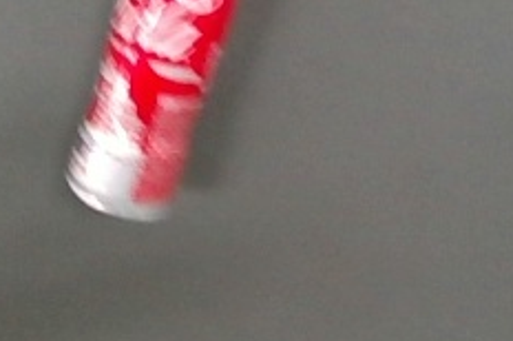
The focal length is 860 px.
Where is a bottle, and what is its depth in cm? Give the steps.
Position in the image: (173, 12)
Edges: (117, 2), (225, 35)
Size in the image = √((225 − 117)² + (35 − 2)²) = 113 px
True size ≈ 5.1 cm
Depth = focal length × true size ÷ size in the image = 860 × 5.1 ÷ 113 = 38.8 cm
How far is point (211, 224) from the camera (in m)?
0.462
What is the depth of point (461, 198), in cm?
45.9
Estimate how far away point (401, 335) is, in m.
0.485
